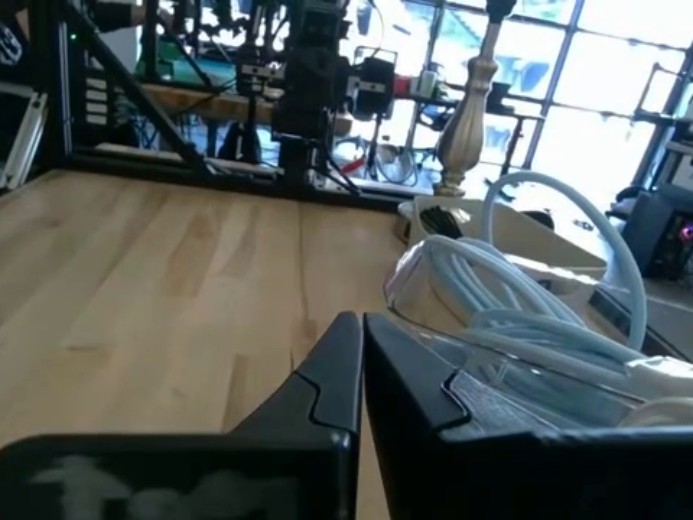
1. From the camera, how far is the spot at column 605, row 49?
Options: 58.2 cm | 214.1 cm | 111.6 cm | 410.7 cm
410.7 cm
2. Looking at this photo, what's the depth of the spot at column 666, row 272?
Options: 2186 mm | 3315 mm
3315 mm
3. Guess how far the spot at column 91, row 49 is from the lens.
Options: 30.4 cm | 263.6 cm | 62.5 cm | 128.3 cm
62.5 cm
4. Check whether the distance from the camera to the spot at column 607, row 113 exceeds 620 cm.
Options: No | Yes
No
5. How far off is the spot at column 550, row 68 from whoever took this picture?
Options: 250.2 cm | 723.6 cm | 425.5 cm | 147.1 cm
425.5 cm
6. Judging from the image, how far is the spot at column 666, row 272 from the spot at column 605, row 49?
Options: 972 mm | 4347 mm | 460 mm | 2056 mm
2056 mm
